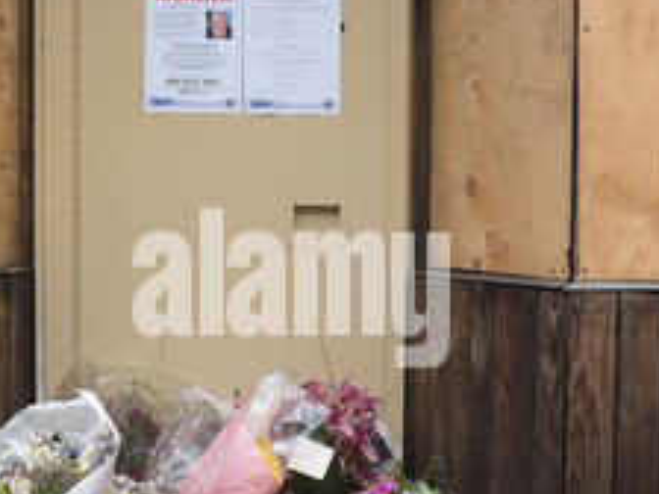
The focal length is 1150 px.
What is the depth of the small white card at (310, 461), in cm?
315.6
